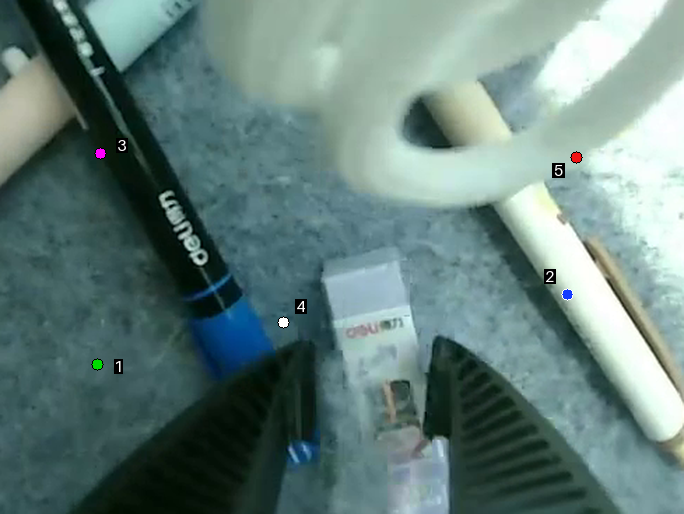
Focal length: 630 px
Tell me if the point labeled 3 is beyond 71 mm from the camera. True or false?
true
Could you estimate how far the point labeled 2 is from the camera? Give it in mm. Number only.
129
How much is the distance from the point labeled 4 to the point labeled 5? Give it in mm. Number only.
72
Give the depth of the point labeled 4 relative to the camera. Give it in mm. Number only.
140
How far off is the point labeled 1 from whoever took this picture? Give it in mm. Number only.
142
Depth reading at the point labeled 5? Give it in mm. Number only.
130
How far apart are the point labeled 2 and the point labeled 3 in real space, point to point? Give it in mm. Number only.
97
